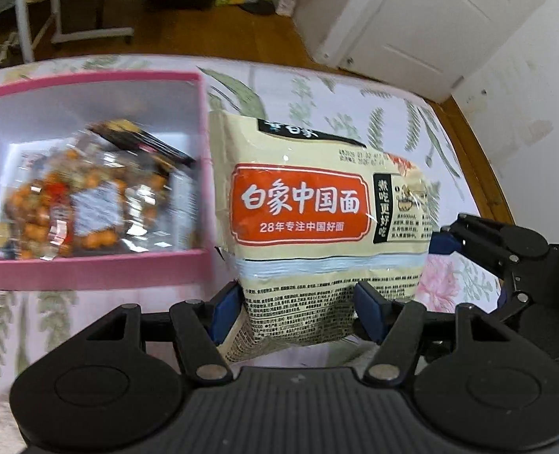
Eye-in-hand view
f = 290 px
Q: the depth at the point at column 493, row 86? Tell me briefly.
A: 1.247 m, roughly.
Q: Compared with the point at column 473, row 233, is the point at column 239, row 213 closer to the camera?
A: Yep.
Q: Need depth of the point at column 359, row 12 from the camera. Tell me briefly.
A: 1.026 m from the camera.
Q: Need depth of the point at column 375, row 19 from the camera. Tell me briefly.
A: About 1.061 m from the camera.
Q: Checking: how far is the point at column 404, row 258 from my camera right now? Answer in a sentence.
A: It's about 0.162 m away.
